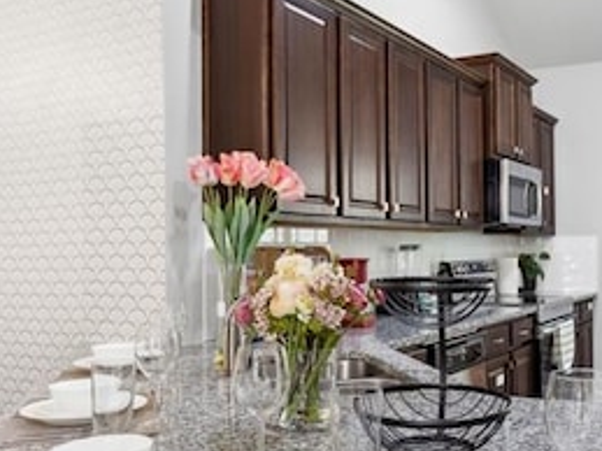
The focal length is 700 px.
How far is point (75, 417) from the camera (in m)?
1.41
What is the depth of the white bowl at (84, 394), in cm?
146.2
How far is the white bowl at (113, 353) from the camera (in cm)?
185.0
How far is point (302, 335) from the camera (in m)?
1.32
